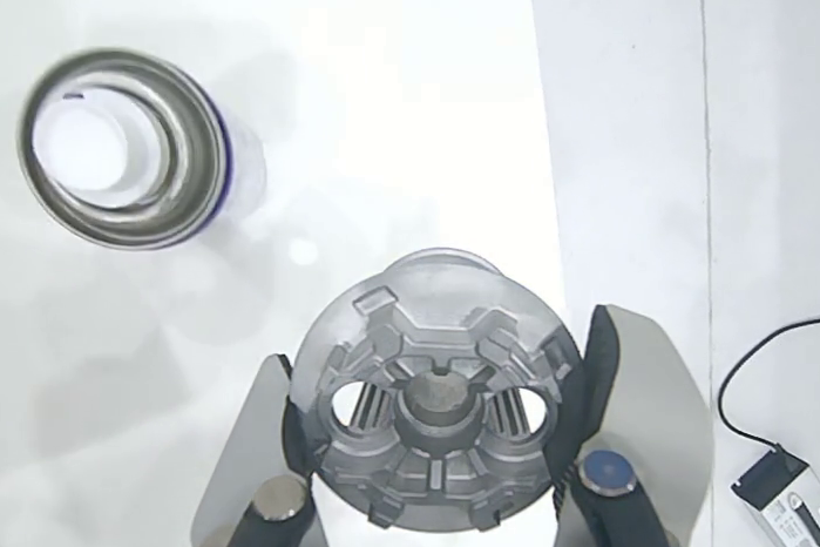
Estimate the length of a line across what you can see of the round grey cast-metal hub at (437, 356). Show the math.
Physical size ≈ 5.7 cm
Edges: (397, 525), (463, 253)
Size in the image = √((463 - 397)² + (525 - 253)²) = 280 px
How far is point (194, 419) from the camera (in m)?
0.241
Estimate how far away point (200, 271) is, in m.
0.225
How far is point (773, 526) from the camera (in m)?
1.015
